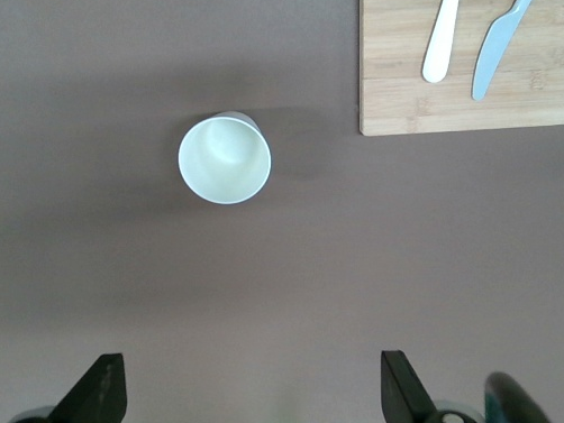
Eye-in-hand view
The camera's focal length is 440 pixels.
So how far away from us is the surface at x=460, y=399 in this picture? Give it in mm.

582 mm

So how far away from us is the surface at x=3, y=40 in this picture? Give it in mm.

392 mm

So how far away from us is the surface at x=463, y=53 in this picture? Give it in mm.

392 mm

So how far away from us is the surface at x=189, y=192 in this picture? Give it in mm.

456 mm

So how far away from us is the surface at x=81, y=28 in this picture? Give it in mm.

390 mm

